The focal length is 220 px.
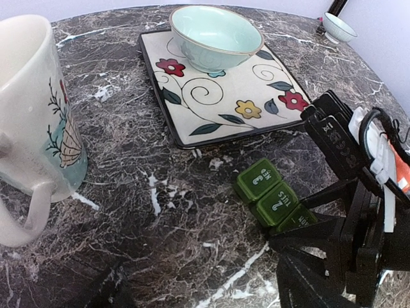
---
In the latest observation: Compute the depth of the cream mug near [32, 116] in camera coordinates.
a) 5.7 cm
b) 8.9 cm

b

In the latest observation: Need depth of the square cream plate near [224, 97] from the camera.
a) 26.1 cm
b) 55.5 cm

a

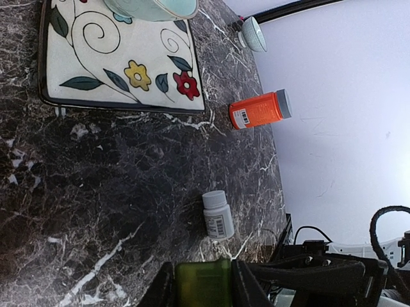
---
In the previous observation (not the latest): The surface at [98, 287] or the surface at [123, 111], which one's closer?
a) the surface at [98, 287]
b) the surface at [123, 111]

a

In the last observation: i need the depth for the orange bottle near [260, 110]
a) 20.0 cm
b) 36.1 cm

b

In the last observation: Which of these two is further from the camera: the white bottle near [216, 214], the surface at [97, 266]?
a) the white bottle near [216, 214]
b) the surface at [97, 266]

a

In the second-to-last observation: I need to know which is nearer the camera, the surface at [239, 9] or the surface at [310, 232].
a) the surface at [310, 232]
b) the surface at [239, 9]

a

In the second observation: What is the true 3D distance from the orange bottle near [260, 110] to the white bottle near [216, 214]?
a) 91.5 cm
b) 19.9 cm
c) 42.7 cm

b

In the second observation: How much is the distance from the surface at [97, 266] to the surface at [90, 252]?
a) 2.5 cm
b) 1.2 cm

b

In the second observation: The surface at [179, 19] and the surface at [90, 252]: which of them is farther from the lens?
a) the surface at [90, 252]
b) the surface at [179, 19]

b

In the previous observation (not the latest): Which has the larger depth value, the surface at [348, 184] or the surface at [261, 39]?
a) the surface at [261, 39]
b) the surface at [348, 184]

a

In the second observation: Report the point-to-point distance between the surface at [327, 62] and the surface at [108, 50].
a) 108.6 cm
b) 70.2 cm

b

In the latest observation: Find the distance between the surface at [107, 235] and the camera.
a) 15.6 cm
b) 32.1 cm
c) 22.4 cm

a

